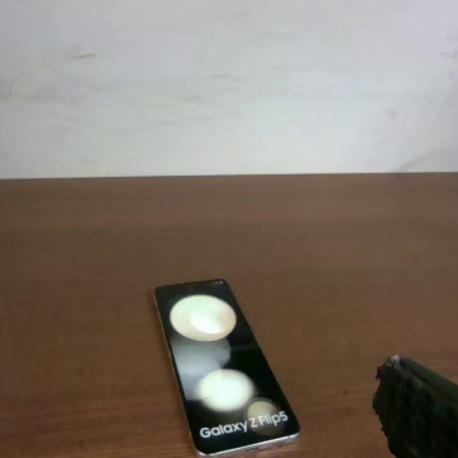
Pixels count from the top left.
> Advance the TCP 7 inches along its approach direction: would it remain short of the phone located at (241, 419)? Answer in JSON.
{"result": false}
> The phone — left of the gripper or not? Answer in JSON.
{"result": false}
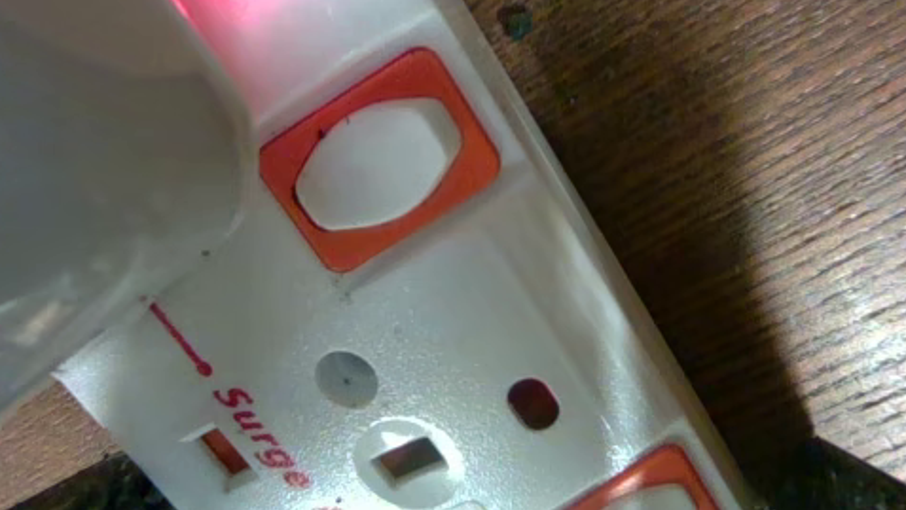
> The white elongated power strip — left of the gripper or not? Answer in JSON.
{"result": true}
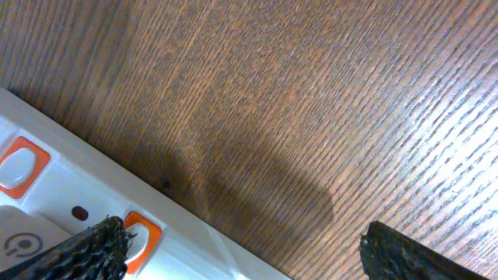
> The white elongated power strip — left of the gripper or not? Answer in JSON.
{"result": true}
